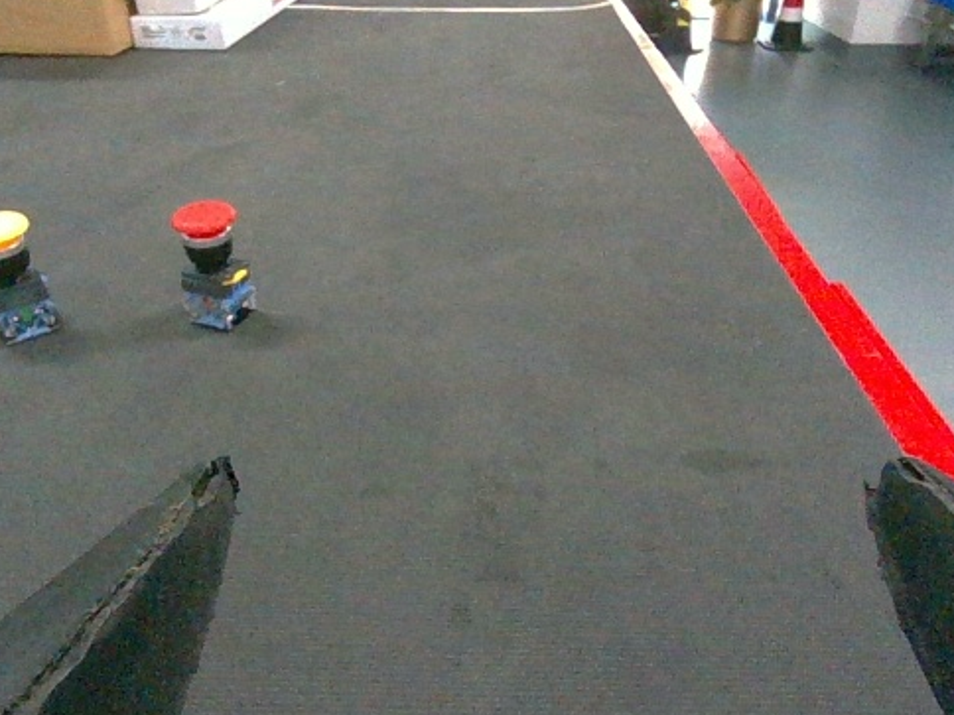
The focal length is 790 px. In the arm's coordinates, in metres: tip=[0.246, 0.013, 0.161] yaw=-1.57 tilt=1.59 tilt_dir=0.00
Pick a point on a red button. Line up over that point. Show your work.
Red button: pixel (207, 217)
Where the gripper would land: below the image
Gap right in the image ≈ -0.180 m
Gap up in the image ≈ 0.371 m
Image right, in the arm's axes = (cos(yaw), sin(yaw)) = (cos(-1.57), sin(-1.57)) = (0.001, -1.000)
Image up, in the arm's axes = (-sin(yaw), cos(yaw)) = (1.000, 0.001)
Move = gap right * image right + gap up * image up = -0.180 * (0.001, -1.000) + 0.371 * (1.000, 0.001) = (0.371, 0.180) m
Goal = tip + move = (0.246, 0.013) + (0.371, 0.180) = (0.617, 0.193) m
Length of the move = sqrt(0.371^2 + 0.180^2) = 0.412 m
Already lined up (within 0.02 m)? 0.412 >= 0.02, so no
